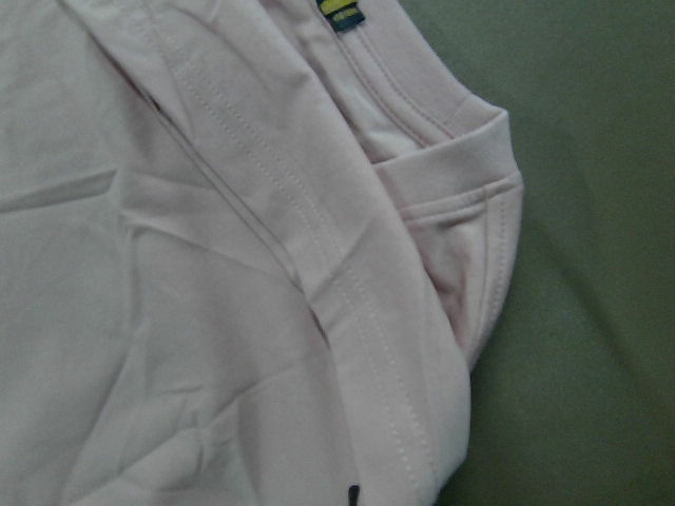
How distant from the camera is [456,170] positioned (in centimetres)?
16.8

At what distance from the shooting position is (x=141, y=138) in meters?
0.176

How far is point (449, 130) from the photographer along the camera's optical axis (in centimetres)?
16.8

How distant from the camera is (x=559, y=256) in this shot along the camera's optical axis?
0.554 ft

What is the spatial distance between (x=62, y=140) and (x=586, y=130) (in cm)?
18.6

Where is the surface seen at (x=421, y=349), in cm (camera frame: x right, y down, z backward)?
(2.7, 3.2, -16.0)

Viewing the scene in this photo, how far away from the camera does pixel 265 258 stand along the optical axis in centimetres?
17.5

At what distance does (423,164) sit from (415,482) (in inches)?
4.07

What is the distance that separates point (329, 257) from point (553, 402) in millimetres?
93

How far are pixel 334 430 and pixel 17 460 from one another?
119 millimetres

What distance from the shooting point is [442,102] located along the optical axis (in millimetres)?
169

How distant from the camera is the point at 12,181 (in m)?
0.179

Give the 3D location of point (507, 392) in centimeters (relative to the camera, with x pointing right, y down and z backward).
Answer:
(5.9, 5.0, -17.1)

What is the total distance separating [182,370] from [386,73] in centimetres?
12.9

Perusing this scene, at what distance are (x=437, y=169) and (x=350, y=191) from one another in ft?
0.101

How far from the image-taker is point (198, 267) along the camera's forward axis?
177 millimetres

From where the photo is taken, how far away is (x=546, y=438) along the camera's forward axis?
0.562 ft

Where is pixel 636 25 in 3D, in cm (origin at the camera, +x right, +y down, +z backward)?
(10.1, -7.7, -16.4)
